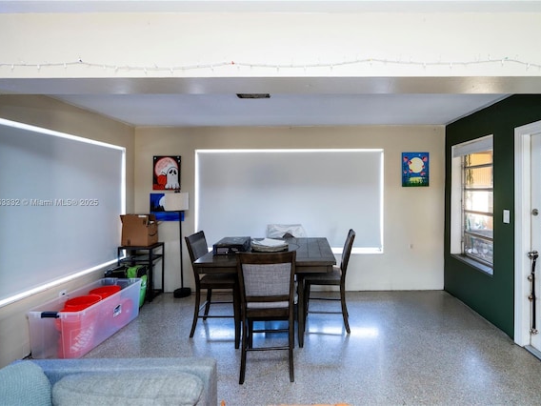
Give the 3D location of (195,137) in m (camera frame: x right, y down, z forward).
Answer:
(-1.10, -0.97, 3.93)

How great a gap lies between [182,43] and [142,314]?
9.96 ft

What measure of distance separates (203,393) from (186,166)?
325 centimetres

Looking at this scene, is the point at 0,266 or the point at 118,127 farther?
the point at 118,127

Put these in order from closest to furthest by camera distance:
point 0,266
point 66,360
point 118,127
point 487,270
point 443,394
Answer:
point 66,360
point 443,394
point 0,266
point 487,270
point 118,127

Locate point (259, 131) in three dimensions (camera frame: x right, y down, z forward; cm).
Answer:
(-15, -106, 387)

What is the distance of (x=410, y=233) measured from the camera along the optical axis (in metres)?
3.81

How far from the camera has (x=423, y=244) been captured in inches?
150

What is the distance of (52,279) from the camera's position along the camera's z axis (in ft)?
8.82

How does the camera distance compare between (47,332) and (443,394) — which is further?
(47,332)

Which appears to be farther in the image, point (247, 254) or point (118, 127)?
point (118, 127)

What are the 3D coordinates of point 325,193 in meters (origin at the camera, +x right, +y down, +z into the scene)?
(0.83, -0.14, 3.89)

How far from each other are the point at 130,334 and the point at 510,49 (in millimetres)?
3801

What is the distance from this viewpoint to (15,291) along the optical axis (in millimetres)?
2321

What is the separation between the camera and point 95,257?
325 centimetres

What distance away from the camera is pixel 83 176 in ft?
10.0

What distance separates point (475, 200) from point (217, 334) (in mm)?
3510

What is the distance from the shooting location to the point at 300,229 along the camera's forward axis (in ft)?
12.0

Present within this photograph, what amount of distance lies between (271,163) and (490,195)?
275cm

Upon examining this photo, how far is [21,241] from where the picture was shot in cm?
237

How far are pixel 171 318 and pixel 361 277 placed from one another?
2.63 metres

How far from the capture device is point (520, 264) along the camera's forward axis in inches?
92.8

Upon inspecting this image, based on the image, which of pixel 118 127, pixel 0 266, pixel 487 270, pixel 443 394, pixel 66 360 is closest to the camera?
pixel 66 360
